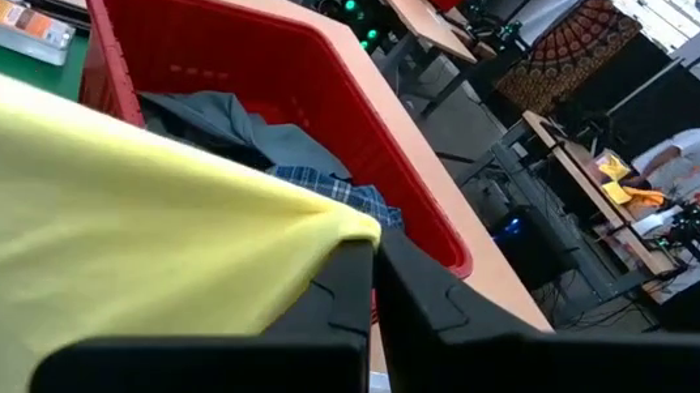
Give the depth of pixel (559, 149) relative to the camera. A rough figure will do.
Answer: 2.95 m
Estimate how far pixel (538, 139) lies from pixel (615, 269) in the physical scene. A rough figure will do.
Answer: 1.00 m
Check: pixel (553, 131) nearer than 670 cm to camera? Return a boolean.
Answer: true
